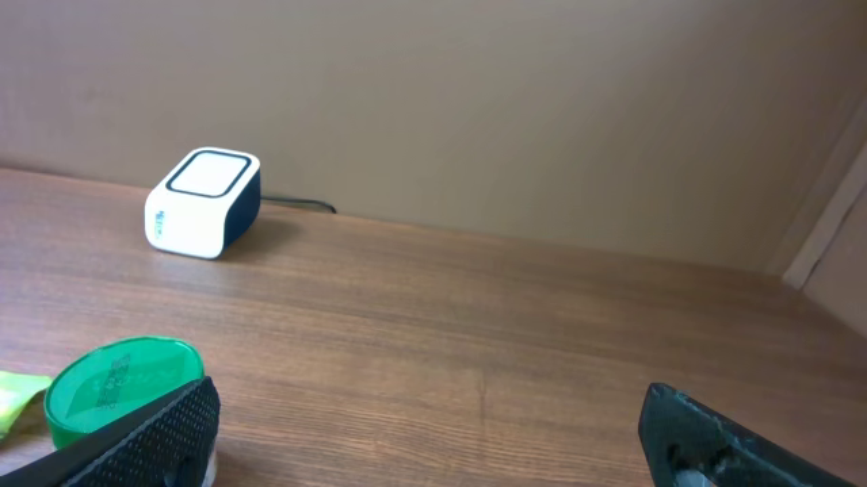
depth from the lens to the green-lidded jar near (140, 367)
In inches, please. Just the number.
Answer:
8.7
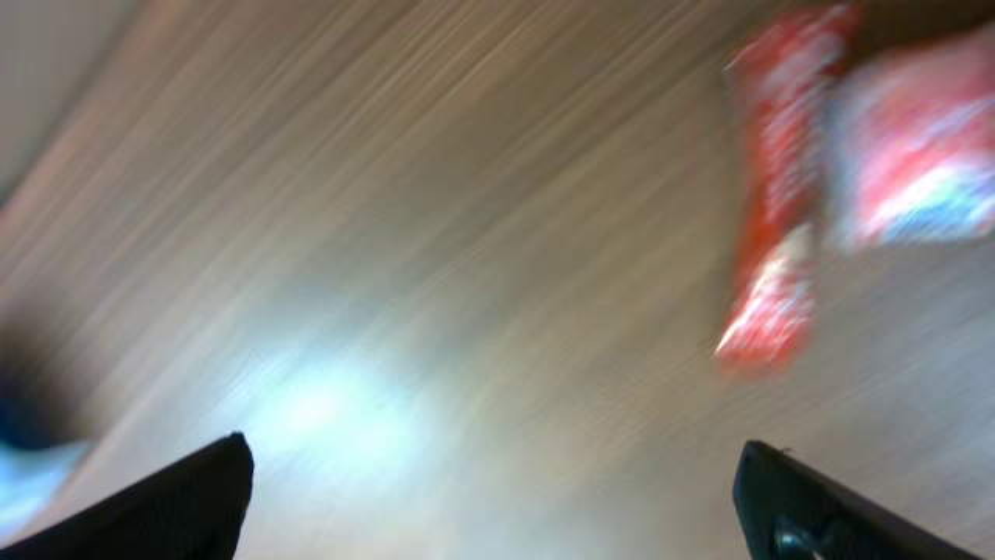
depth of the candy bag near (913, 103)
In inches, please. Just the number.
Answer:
8.1
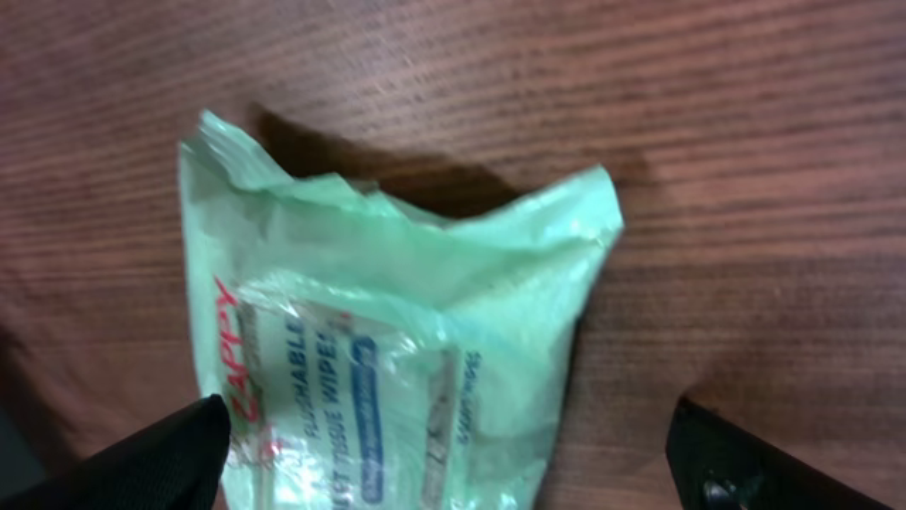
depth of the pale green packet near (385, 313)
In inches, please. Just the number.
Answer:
3.1
